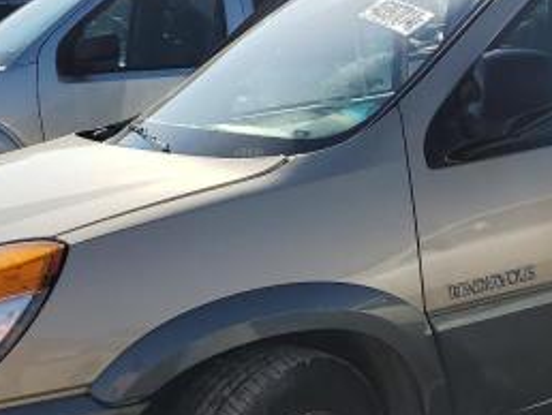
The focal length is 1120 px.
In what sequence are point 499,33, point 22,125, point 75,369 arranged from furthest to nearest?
point 22,125 > point 499,33 > point 75,369

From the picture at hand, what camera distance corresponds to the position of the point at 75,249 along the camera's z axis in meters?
2.59

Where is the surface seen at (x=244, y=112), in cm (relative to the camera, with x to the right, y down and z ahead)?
(-9, -28, 342)

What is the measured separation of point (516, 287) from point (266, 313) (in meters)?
0.73

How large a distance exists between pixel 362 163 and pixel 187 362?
673 mm

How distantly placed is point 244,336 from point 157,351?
0.21 m

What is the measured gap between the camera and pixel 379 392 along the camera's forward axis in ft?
9.79

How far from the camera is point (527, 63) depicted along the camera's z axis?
9.33 ft

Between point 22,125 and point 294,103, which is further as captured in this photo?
point 22,125

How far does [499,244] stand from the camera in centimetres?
292

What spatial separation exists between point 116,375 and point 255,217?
496 millimetres

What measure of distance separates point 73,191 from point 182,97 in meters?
0.91

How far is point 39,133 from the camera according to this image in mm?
6323

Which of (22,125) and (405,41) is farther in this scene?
(22,125)

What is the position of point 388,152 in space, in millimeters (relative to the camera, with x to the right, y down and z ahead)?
(288, -140, 2862)

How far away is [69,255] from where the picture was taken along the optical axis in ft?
8.48

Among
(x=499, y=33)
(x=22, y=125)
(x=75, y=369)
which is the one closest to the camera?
(x=75, y=369)

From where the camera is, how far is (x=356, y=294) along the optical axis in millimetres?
2753

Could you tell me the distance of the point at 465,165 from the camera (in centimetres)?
291

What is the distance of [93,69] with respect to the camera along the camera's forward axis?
6494 millimetres

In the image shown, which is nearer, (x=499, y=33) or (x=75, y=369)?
(x=75, y=369)

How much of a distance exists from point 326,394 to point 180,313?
44 cm

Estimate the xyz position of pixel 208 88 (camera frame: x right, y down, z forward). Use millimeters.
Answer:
(-212, -382, 3728)
